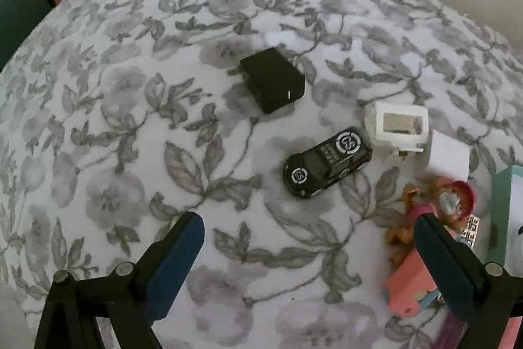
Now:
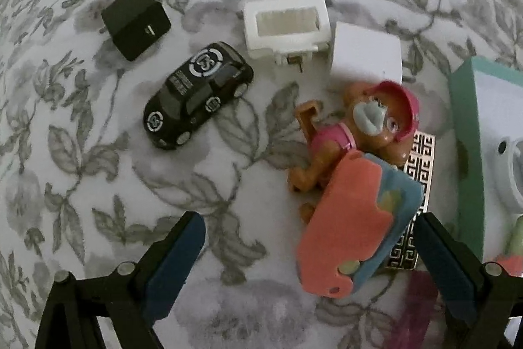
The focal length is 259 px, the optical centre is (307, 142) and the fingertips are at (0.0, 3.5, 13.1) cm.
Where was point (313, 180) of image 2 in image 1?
[410, 238]
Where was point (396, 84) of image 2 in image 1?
[466, 183]
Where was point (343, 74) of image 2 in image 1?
[433, 170]
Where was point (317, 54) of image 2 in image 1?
[419, 152]
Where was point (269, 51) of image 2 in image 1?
[389, 143]
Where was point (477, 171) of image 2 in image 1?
[503, 245]
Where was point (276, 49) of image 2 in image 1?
[394, 144]
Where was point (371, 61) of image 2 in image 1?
[451, 163]
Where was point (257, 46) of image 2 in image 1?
[382, 138]
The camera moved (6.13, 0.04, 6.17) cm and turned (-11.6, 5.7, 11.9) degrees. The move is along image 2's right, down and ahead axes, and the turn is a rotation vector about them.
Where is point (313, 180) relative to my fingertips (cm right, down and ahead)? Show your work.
In image 1: (410, 238)
Lens distortion: too large to triangulate
Estimated depth ~ 12.1 cm
Right of the camera = (x - centre x) * depth / focal length = (313 - 307) * 12.1 / 259 = 0.3 cm
Down from the camera = (y - centre y) * depth / focal length = (180 - 142) * 12.1 / 259 = 1.8 cm
From the fingertips = (right, down, depth) - fingertips = (0.3, 1.8, 12.1) - (0.0, 3.5, 13.1) = (0.3, -1.7, -1.0) cm
Would closing now pinch that exact spot? no
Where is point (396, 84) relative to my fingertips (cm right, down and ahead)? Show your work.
In image 1: (466, 183)
Lens distortion: too large to triangulate
Estimated depth ~ 12.0 cm
Right of the camera ~ 4.4 cm
Down from the camera ~ -2.8 cm
From the fingertips = (right, down, depth) - fingertips = (4.4, -2.8, 12.0) - (0.0, 3.5, 13.1) = (4.4, -6.3, -1.1) cm
Would closing now pinch that exact spot? no
